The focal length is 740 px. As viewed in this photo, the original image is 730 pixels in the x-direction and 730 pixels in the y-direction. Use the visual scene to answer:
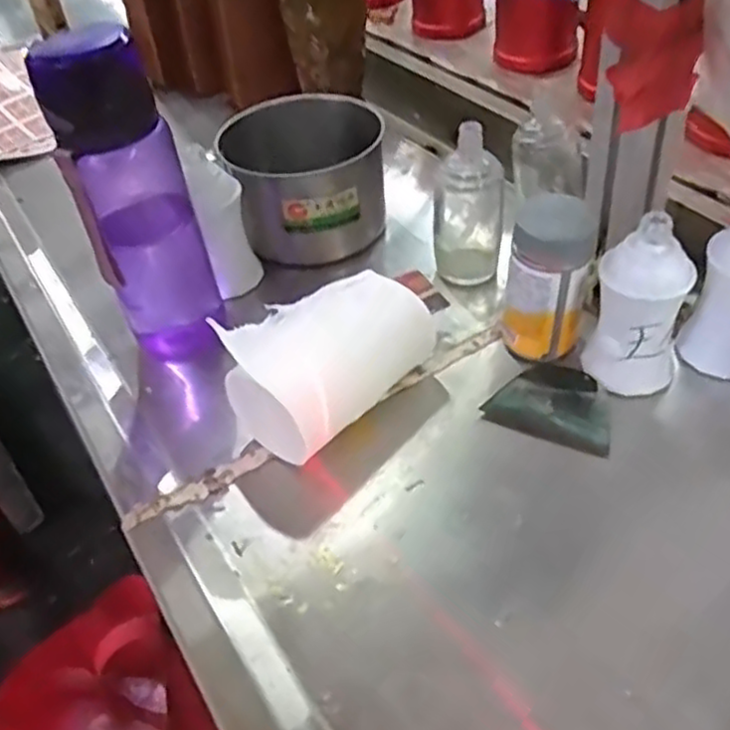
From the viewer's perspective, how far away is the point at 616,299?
0.46m

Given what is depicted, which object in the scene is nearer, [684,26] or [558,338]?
[684,26]

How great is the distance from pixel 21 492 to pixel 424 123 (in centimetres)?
89.0

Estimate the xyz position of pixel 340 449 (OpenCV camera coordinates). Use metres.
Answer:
(-0.016, 0.056, 0.488)

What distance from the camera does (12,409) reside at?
5.143 ft

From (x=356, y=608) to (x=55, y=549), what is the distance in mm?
912

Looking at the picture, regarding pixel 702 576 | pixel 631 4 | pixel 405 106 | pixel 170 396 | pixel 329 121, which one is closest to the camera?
pixel 631 4

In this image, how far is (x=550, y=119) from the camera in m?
0.57

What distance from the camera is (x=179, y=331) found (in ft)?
1.86

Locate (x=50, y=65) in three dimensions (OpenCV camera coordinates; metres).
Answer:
(-0.176, -0.168, 0.414)

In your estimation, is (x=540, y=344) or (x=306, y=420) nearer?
(x=306, y=420)

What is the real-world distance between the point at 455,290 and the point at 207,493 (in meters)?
0.26

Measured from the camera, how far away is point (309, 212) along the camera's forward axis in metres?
0.59

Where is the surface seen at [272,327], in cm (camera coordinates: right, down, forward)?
(-6.3, -2.5, 50.0)

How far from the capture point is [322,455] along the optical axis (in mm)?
482

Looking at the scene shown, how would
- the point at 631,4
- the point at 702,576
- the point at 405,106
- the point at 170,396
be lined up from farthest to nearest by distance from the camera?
the point at 405,106 → the point at 170,396 → the point at 702,576 → the point at 631,4

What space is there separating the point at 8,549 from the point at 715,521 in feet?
3.46

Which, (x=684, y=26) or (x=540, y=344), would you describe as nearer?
(x=684, y=26)

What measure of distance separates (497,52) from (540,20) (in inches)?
2.13

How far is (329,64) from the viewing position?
75.2cm

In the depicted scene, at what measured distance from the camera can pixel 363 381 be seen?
473 millimetres

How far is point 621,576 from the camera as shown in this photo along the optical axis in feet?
1.71

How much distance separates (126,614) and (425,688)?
0.48 metres
